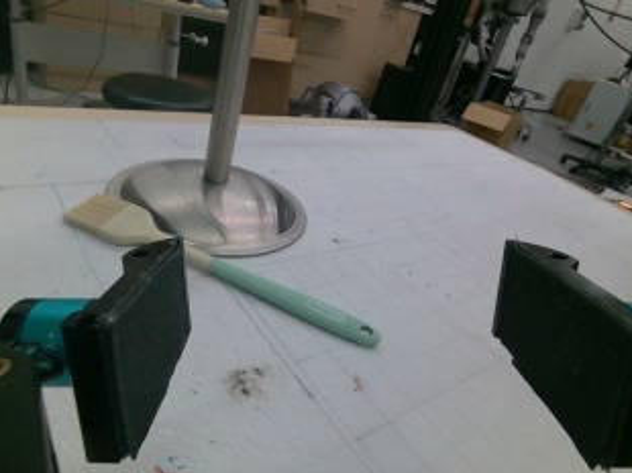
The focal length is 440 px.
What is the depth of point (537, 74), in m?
4.487
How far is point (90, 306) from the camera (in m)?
0.071
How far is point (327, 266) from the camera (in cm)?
30.5
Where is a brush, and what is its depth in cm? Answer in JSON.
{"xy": [109, 217], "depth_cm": 28.4}
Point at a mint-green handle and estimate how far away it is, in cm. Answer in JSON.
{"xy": [306, 308], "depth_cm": 25.2}
